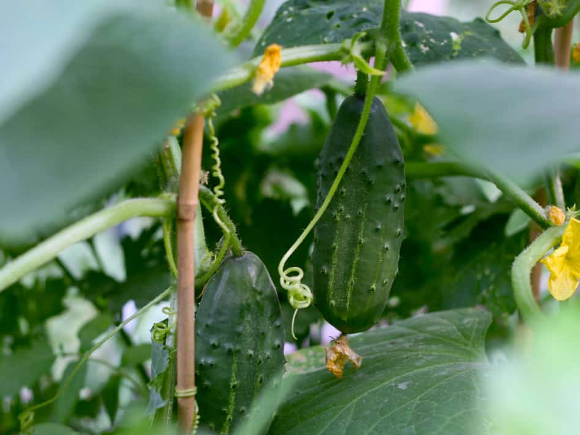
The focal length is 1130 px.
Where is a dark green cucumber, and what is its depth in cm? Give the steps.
Location: (357, 220)
Endpoints: (349, 332), (361, 99)
Size in pixels = √((361 - 349)² + (332 - 99)²) = 233 px
Real size ≈ 11.0 cm
Distance = focal length × real size / size in pixels = 1130 × 11.0 / 233 = 53.3 cm
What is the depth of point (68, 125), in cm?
34.9
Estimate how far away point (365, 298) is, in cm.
53.4
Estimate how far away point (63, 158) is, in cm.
34.1
